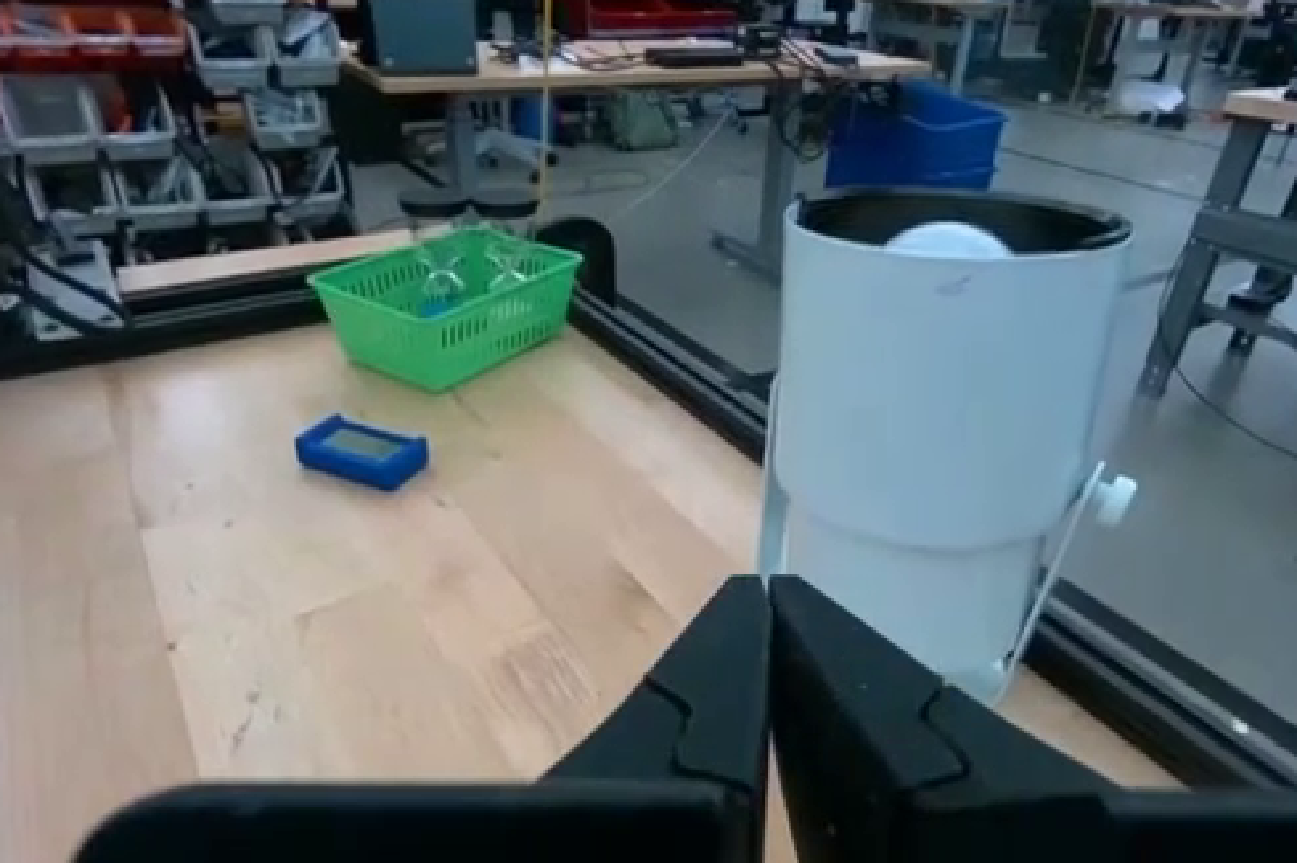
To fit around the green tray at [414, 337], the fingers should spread 16.2 cm.
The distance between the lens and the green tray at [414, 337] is 52.5 cm.
